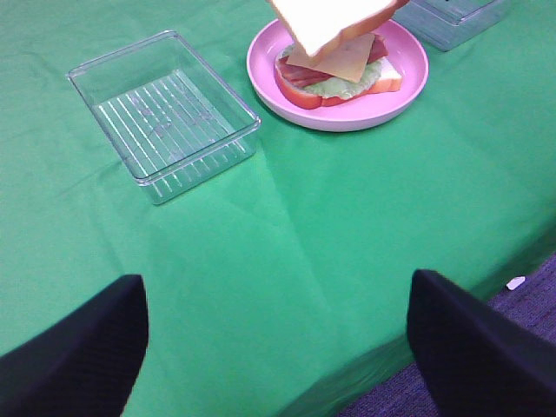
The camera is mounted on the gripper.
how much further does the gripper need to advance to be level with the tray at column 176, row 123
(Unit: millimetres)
384
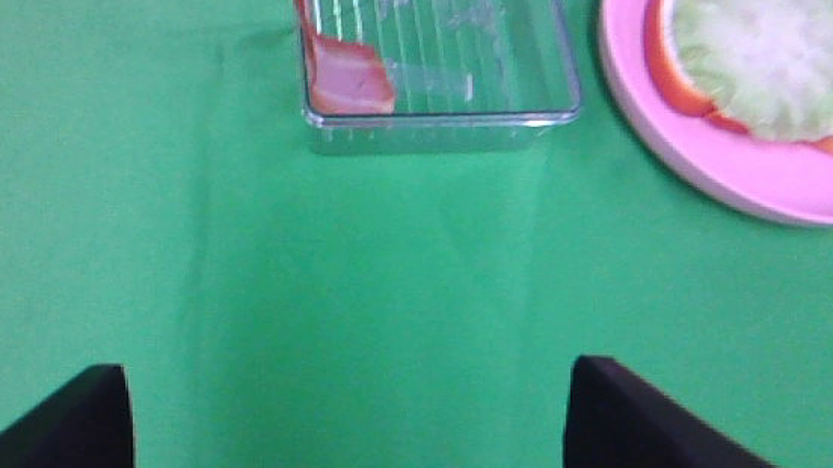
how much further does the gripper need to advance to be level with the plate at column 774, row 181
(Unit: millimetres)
280
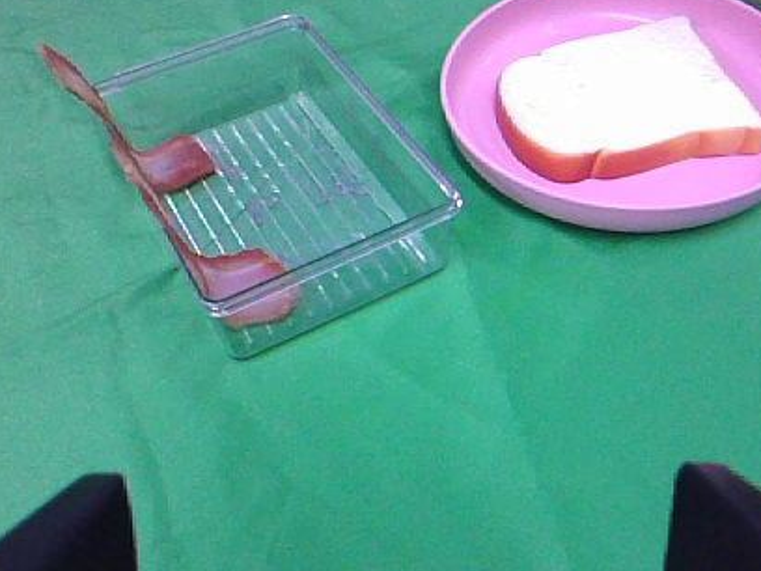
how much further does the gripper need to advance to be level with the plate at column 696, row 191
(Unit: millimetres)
380
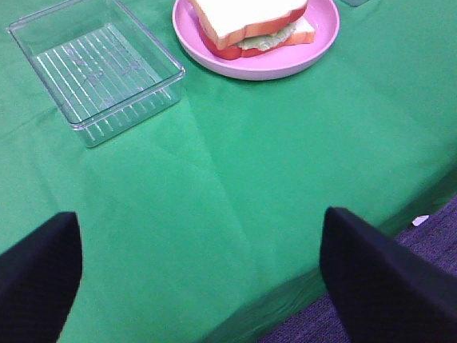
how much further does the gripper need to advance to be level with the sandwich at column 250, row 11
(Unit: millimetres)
392
